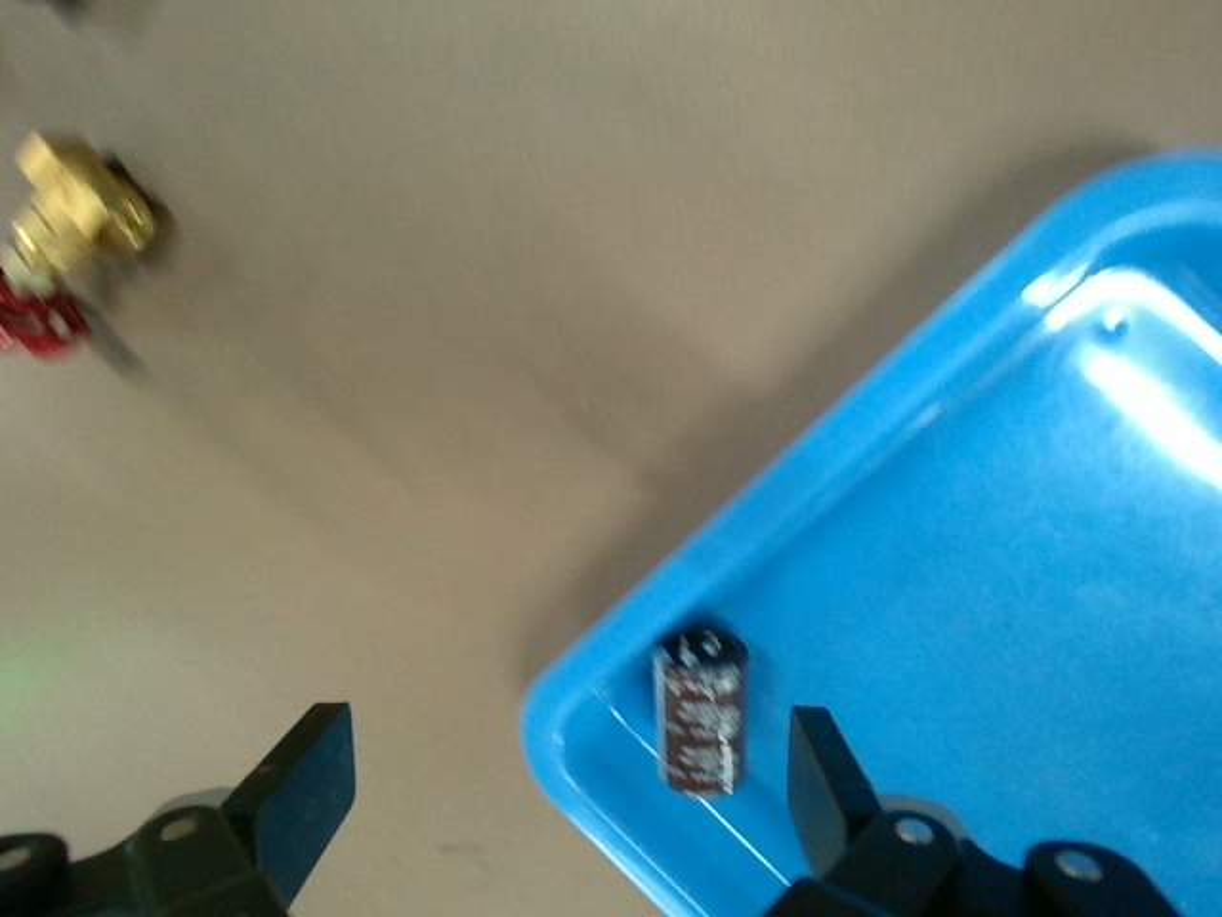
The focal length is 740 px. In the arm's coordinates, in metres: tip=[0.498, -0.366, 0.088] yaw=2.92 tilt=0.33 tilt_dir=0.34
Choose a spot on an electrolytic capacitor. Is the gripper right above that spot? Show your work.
Electrolytic capacitor: pixel (701, 711)
Where the gripper would land: (640, 621)
Gap right in the image ~ 0.018 m
Gap up in the image ~ -0.030 m
Image right, in the arm's axes = (cos(yaw), sin(yaw)) = (cos(2.92), sin(2.92)) = (-0.976, 0.220)
Image up, in the arm's axes = (-sin(yaw), cos(yaw)) = (-0.220, -0.976)
Move = gap right * image right + gap up * image up = 0.018 * (-0.976, 0.220) + (-0.030) * (-0.220, -0.976) = (-0.011, 0.033) m
New position = tip + move = (0.498, -0.366) + (-0.011, 0.033) = (0.487, -0.333) m
Length of the move = sqrt((-0.011)**2 + 0.033**2) = 0.035 m
Lined up (within 0.02 m)? 0.035 >= 0.02, so no
